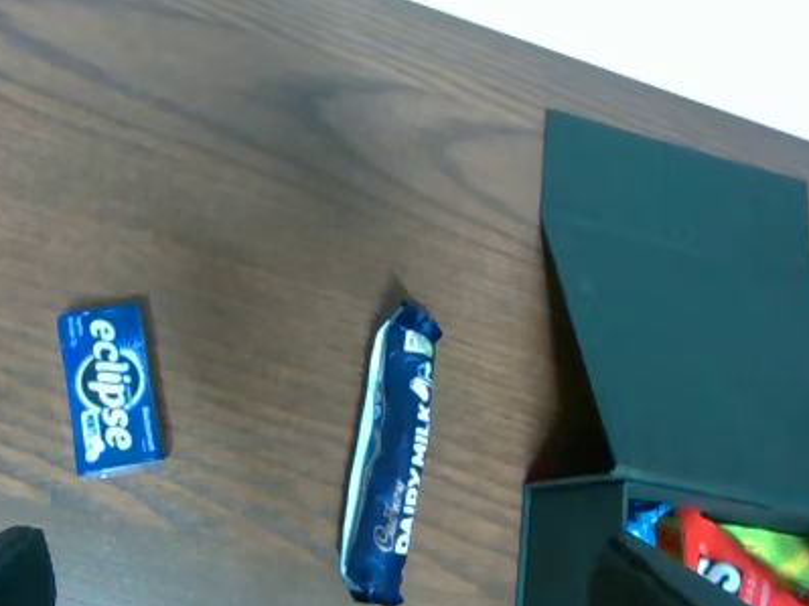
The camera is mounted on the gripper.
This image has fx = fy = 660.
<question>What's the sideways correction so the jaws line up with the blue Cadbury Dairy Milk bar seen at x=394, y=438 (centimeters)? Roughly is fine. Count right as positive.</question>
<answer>4</answer>
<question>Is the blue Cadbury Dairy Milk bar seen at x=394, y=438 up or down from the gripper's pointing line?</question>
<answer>down</answer>
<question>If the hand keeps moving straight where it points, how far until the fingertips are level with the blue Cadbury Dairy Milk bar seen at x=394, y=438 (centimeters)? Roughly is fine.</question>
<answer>20</answer>
